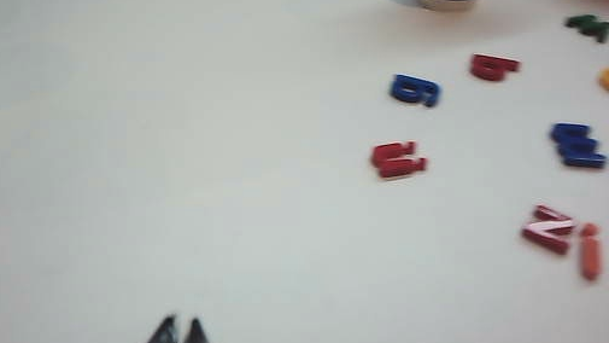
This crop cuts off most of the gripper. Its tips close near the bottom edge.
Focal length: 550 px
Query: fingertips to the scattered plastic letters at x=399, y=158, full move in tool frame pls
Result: 105 mm right / 97 mm down / 208 mm forward
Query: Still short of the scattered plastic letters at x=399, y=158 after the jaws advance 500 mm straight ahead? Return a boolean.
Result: False
